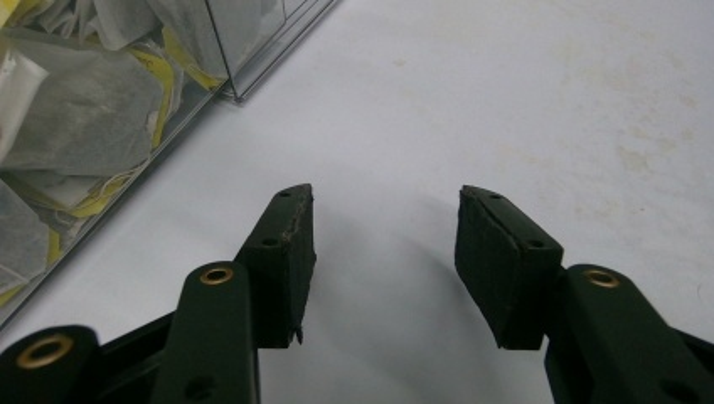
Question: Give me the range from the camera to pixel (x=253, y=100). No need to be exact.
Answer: 0.15m

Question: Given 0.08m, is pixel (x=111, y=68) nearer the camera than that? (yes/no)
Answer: no

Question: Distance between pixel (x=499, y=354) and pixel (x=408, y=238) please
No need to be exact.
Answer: 0.04m

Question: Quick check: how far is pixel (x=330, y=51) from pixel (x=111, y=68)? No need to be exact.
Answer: 0.09m

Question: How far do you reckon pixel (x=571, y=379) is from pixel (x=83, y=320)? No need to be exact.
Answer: 0.12m

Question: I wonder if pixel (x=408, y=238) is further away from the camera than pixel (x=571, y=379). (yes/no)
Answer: yes

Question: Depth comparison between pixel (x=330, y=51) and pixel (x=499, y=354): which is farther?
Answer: pixel (x=330, y=51)

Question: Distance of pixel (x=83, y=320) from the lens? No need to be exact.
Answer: 0.10m

